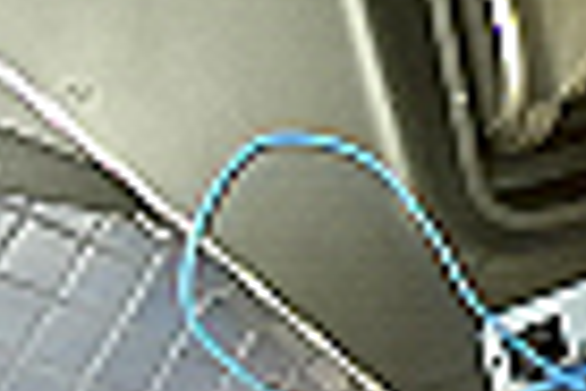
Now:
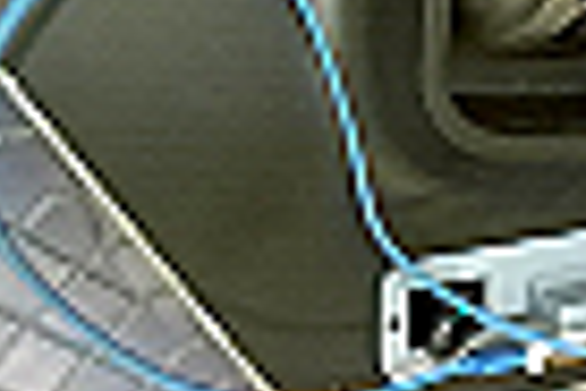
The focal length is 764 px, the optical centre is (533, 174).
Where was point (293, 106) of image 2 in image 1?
[388, 233]
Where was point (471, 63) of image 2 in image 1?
[512, 164]
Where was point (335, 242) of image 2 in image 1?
[441, 313]
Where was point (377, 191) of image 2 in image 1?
[465, 271]
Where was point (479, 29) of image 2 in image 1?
[498, 145]
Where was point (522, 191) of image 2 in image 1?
[568, 247]
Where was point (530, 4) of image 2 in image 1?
[521, 122]
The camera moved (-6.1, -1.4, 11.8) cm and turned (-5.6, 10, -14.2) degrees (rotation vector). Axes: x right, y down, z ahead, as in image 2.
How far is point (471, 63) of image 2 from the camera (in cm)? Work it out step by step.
Same point in image 1: (512, 164)
Lens distortion: small
With the camera's turn undone = (512, 164) rotated by (5.6, -10, 14.2) degrees = (390, 67)
Shift in x = 390 - 471 = -81 px
Pixels from centre = 390 - 533 = -143 px
Depth = (focal length · move right - pixels from centre · move ahead) / shift = (764 · (-6.1) - (-143) · 11.8) / (-81) = (-4660.4 - (-1687.4)) / (-81) = -2973 / (-81) = 36.7 cm
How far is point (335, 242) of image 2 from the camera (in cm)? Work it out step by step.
Same point in image 1: (441, 313)
Lens distortion: small
With the camera's turn undone = (441, 313) rotated by (5.6, -10, 14.2) degrees = (281, 197)
Shift in x = 281 - 335 = -54 px
Pixels from centre = 281 - 533 = -252 px
Depth = (focal length · move right - pixels from centre · move ahead) / shift = (764 · (-6.1) - (-252) · 11.8) / (-54) = (-4660.4 - (-2973.6)) / (-54) = -1686.8 / (-54) = 31.2 cm
